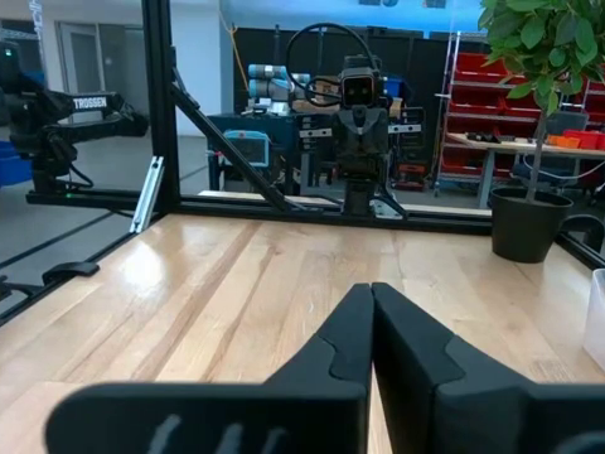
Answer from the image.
- Estimate the distance from the camera to pixel x=58, y=202. [centimeters]
- 79.0 cm
- Range to pixel x=390, y=259 (centimeters)?
- 60.0 cm
- Report the depth value at pixel x=282, y=201. [centimeters]
- 74.2 cm
- From the camera, how far is pixel x=569, y=34 (centimeters)?
- 44.8 cm
- Where along the depth axis is pixel x=155, y=93, counting from the camera (centimeters)?
- 69.9 cm
